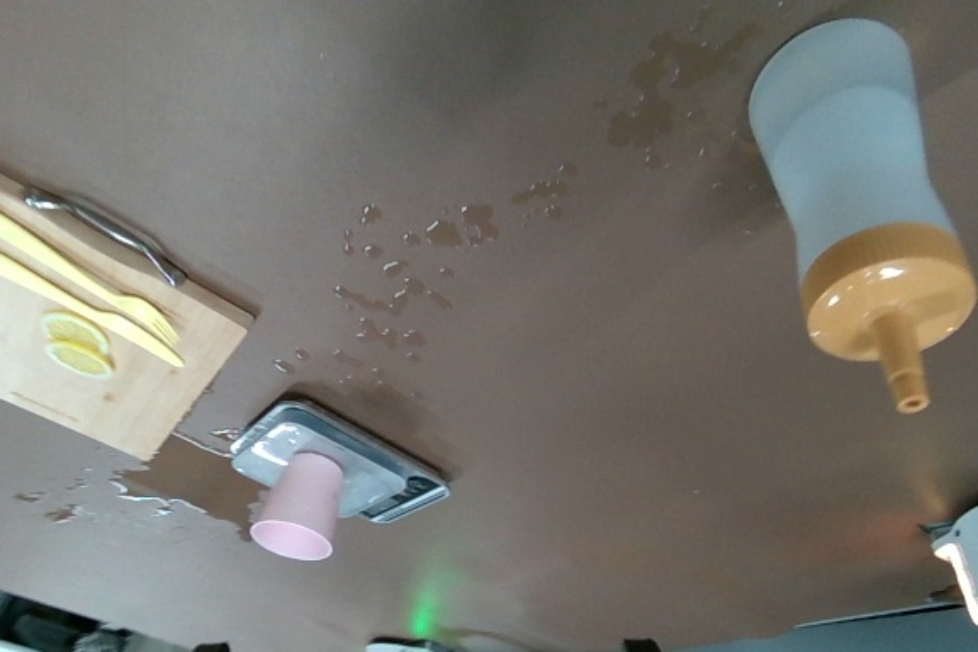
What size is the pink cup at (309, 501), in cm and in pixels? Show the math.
Physical size ≈ 10.0 cm
Opposite edges: (283, 555), (330, 461)
Size in pixels = √((330 - 283)² + (555 - 461)²) = 105 px
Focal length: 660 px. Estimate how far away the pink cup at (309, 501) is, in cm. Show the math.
Depth = focal length · physical size / size in pixels = 660 · 10.0 / 105 = 62.9 cm
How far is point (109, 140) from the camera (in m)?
0.42
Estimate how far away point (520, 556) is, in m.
0.86
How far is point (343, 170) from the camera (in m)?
0.42
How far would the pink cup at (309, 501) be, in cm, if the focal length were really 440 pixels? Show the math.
Depth = focal length · physical size / size in pixels = 440 · 10.0 / 105 = 41.9 cm
